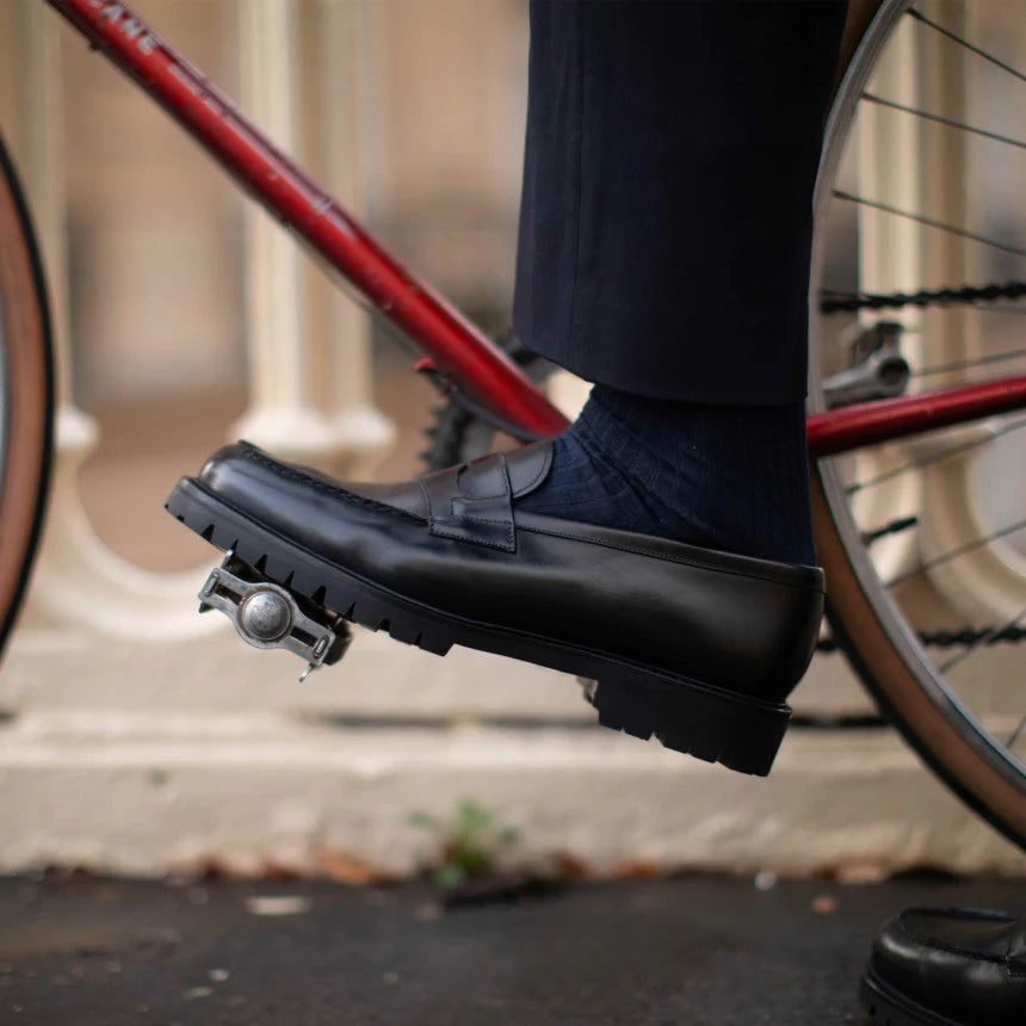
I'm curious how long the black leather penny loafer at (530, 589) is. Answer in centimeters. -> It's about 28.6 centimeters long.
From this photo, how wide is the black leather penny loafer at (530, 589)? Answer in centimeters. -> Best guess: 9.4 centimeters.
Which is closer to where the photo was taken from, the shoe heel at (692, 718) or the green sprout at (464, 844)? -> The closer one is the shoe heel.
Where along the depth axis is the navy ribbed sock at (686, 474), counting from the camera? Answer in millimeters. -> Close to 868 millimeters.
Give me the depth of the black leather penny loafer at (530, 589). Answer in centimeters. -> The camera is 86.3 centimeters from the black leather penny loafer at (530, 589).
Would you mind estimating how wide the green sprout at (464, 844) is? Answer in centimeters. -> It's about 5.3 centimeters across.
